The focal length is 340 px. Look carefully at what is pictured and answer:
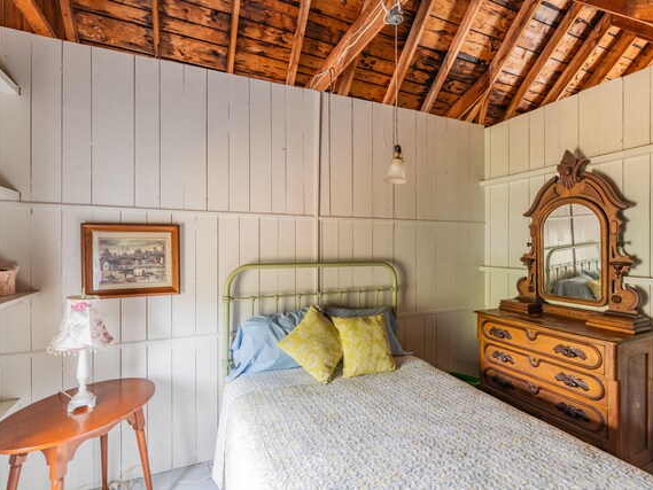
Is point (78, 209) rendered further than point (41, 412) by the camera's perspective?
Yes

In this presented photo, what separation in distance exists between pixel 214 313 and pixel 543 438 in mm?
2056

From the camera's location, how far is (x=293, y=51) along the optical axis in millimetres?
2746

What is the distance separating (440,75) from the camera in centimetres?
321

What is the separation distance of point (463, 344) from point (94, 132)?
11.9 feet

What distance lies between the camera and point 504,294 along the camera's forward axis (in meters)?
3.45

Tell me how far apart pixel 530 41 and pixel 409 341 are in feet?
9.81

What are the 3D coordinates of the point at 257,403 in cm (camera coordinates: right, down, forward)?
(-37, 86, 187)

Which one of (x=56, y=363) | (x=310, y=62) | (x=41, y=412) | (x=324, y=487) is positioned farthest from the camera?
(x=310, y=62)

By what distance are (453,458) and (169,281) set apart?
6.42ft

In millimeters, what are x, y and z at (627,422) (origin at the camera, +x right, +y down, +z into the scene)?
(1862, 1101, 2124)

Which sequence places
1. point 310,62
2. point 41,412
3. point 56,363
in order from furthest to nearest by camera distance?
point 310,62
point 56,363
point 41,412

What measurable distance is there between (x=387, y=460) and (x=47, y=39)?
9.73 ft

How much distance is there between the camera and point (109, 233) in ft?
7.26

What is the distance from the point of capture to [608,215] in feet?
8.17

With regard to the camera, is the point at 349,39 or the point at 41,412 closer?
the point at 41,412

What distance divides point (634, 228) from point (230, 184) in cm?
293

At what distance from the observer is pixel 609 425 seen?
2.08 m

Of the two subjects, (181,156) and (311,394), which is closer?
(311,394)

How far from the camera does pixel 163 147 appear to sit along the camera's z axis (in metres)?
2.38

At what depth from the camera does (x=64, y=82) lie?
2154mm

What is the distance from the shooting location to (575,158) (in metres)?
2.70

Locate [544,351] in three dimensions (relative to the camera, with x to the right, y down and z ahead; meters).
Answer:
(1.54, 0.76, 2.43)
